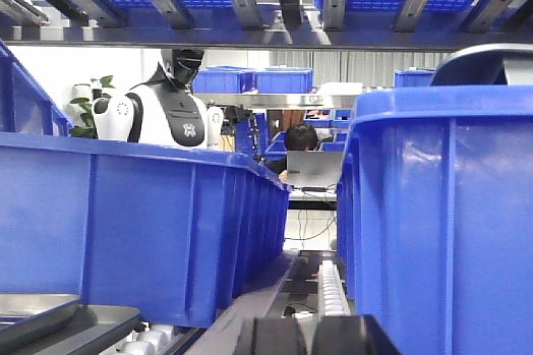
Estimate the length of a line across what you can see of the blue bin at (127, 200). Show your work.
True size ≈ 15.5 cm
Opposite edges: (118, 304), (133, 144)
Size in the image = √((133 - 118)² + (304 - 144)²) = 161 px
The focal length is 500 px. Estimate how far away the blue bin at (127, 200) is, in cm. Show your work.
Distance = focal length × true size / size in the image = 500 × 15.5 / 161 = 48.1 cm
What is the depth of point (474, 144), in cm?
23.6
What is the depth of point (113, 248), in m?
0.485
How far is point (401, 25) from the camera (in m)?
0.910
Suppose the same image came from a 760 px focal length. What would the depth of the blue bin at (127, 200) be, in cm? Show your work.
Distance = focal length × true size / size in the image = 760 × 15.5 / 161 = 73.2 cm
